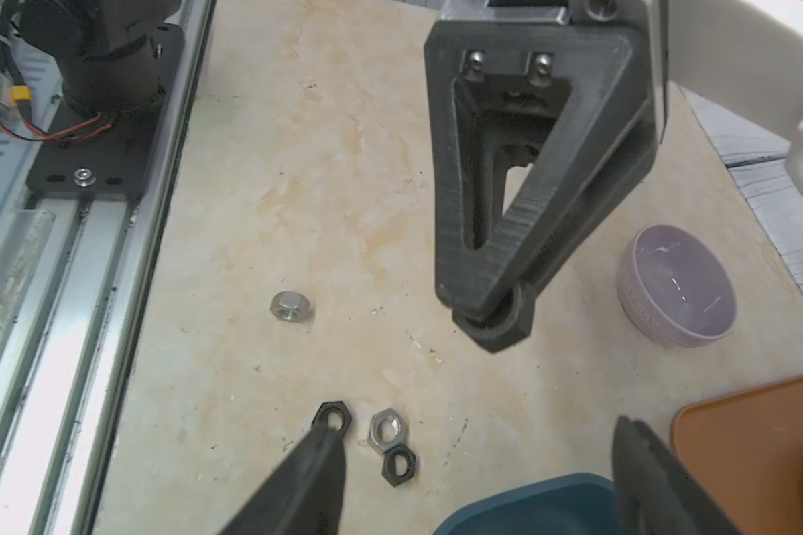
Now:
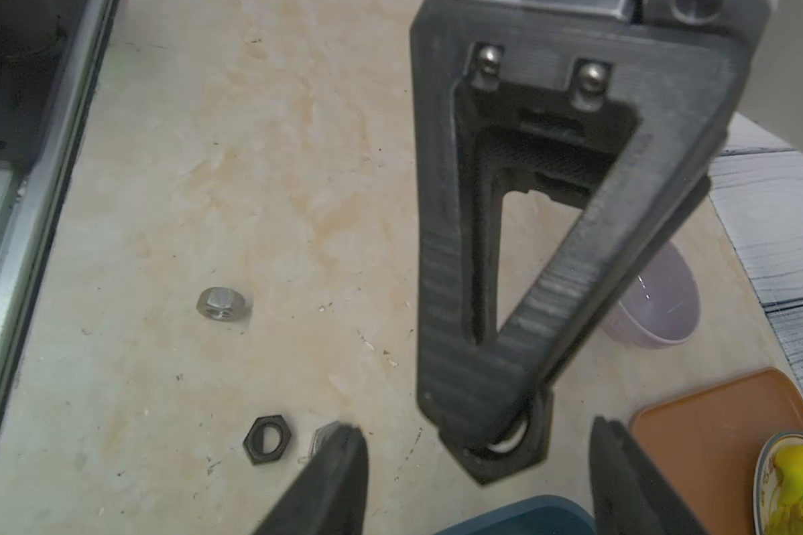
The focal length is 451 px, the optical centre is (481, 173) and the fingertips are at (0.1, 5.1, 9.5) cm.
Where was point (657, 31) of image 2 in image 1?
[582, 28]
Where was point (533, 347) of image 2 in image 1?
[511, 248]
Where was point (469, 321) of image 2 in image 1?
[470, 239]
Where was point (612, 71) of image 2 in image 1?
[554, 57]
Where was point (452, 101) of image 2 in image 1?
[452, 91]
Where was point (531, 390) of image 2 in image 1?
[512, 279]
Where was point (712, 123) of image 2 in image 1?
[621, 85]
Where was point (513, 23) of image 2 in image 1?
[491, 34]
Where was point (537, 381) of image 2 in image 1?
[516, 274]
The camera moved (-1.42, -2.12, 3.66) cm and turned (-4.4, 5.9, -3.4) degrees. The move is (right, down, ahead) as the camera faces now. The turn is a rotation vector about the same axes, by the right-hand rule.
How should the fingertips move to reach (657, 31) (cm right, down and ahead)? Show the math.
Same point in image 1: (582, 28)
Lens distortion: small
Without the rotation = (582, 28) rotated by (4.4, -5.9, 3.4) degrees = (546, -3)
Shift in x = 546 - 657 = -111 px
Pixels from centre = 546 - 481 = 65 px
Depth = (focal length * move right - pixels from centre * move ahead) / shift = (451 * (-1.42) - 65 * 3.66) / (-111) = (-640.42 - 237.9) / (-111) = -878.32 / (-111) = 7.9 cm
Right of the camera ≈ 3.1 cm
Down from the camera ≈ -2.3 cm
Offset = (right, down, depth) - fingertips = (3.1, -2.3, 7.9) - (0.1, 5.1, 9.5) = (3.0, -7.4, -1.6) cm
Would closing now pinch that exact spot? no
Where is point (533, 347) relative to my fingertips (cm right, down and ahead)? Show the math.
Same point in image 1: (511, 248)
Lens distortion: small
Without the rotation = (511, 248) rotated by (4.4, -5.9, 3.4) degrees = (461, 213)
Shift in y = 213 - 347 = -134 px
Pixels from centre = 213 - 173 = 40 px
Depth = (focal length * move down - pixels from centre * move ahead) / shift = (451 * (-2.12) - 40 * 3.66) / (-134) = (-956.12 - 146.4) / (-134) = -1102.52 / (-134) = 8.2 cm
Right of the camera ≈ 0.9 cm
Down from the camera ≈ 2.9 cm
Offset = (right, down, depth) - fingertips = (0.9, 2.9, 8.2) - (0.1, 5.1, 9.5) = (0.8, -2.2, -1.3) cm
Would closing now pinch that exact spot? no
